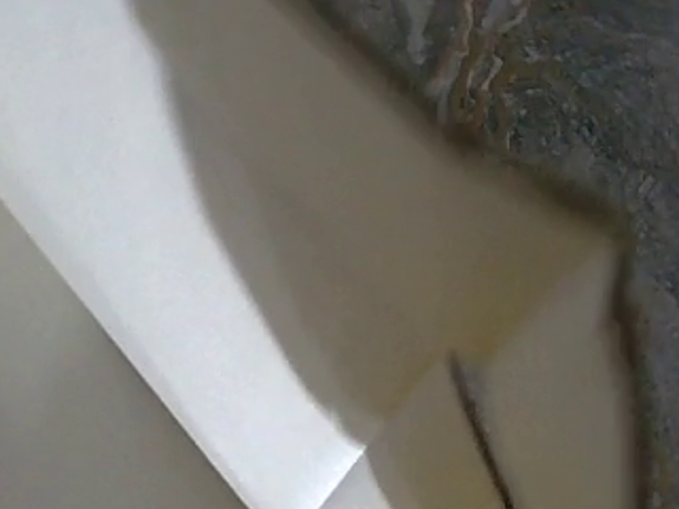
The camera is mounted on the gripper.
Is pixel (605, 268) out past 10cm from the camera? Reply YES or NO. YES.
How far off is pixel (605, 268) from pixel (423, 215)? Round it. Approximately 5cm.
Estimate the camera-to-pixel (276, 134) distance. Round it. Around 23cm.
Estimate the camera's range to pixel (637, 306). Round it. 21cm.
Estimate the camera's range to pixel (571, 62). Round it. 22cm.
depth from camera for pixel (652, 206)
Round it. Around 21cm.
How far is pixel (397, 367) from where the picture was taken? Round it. Estimated at 22cm.
